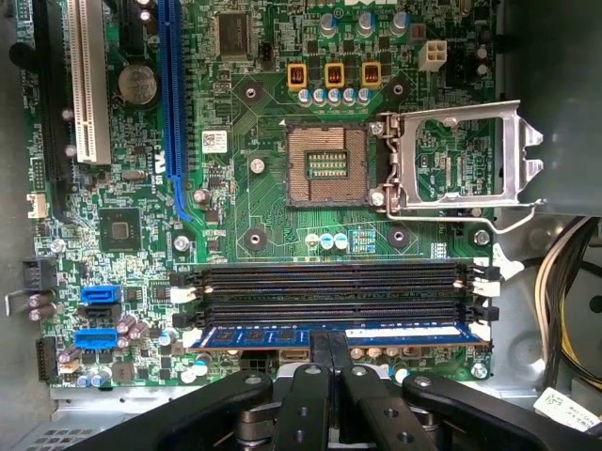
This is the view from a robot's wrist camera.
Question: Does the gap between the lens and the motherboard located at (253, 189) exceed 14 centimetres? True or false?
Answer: True

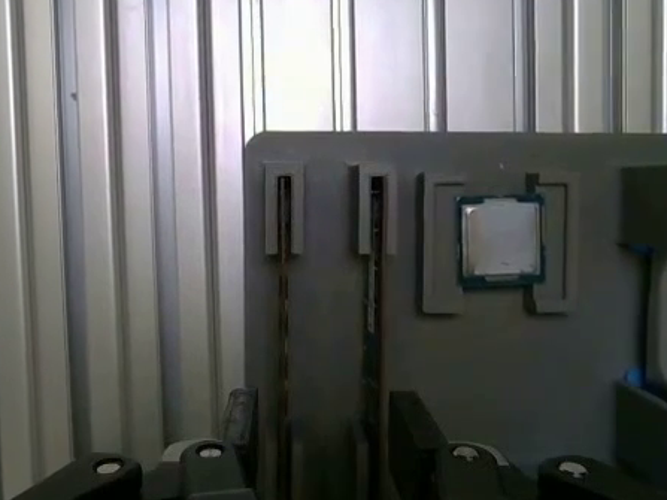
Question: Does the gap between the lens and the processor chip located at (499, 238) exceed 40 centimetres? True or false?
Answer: False

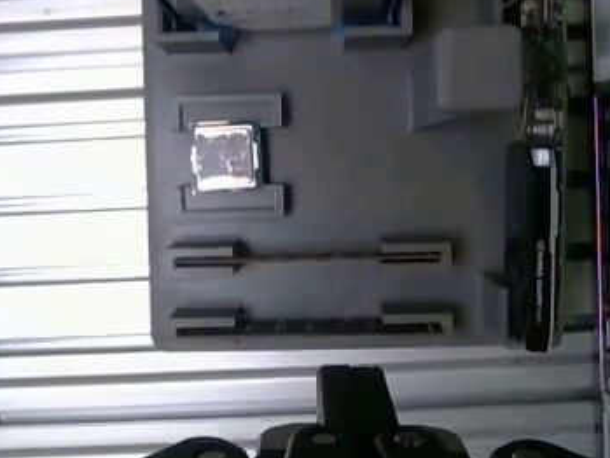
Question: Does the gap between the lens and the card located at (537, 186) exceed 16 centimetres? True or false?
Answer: True

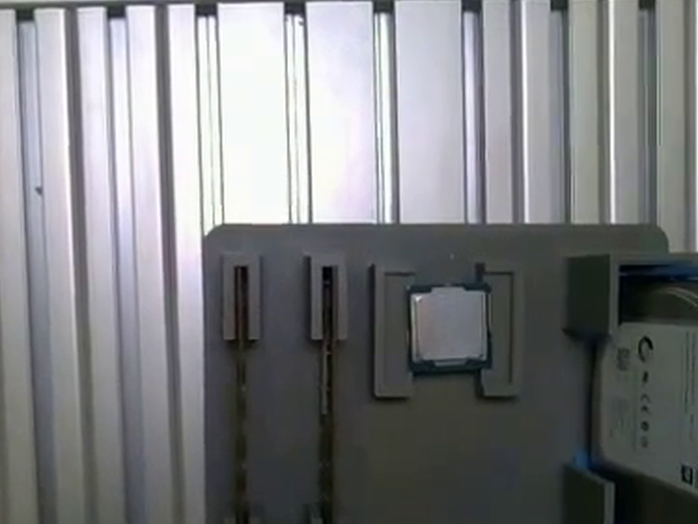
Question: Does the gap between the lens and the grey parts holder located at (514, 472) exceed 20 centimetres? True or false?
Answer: True

